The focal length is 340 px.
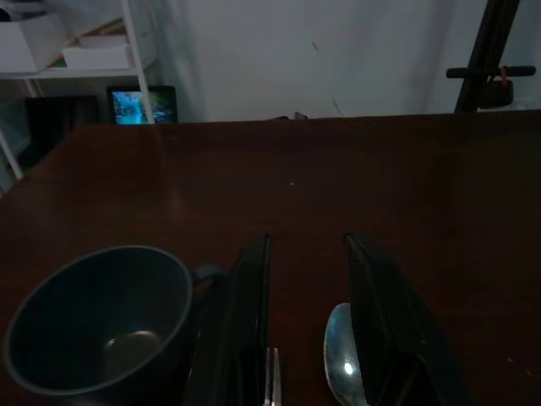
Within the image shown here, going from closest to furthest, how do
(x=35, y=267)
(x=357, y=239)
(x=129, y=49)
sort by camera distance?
(x=357, y=239)
(x=35, y=267)
(x=129, y=49)

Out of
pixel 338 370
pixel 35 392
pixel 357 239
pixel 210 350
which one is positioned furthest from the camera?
pixel 338 370

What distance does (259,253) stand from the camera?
0.290ft

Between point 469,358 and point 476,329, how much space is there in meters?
0.029

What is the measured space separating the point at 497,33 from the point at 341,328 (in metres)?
1.175

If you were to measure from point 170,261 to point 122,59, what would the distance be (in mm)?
1062

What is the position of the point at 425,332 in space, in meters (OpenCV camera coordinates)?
(0.030, 0.027, 0.067)

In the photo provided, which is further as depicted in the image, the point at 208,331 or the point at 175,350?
the point at 175,350

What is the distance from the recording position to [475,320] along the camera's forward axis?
0.272 meters

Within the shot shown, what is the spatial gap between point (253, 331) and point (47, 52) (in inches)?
55.97

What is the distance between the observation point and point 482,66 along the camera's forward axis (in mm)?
1138

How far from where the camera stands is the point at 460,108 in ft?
4.110

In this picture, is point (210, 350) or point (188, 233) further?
point (188, 233)

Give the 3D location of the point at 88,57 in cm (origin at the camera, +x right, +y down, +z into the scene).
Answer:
(-58.6, -44.0, 109.8)

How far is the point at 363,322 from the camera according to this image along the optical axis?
0.259 feet

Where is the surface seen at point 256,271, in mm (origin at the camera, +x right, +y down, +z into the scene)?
(-4, 18, 80)

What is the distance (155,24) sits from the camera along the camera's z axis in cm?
130.1

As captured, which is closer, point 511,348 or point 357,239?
point 357,239

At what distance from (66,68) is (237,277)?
1318 mm

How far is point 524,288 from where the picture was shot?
0.983 feet

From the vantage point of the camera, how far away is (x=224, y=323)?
0.068 metres

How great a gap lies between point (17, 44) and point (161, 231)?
1.082 meters

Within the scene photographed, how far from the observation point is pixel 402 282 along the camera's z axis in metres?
0.080
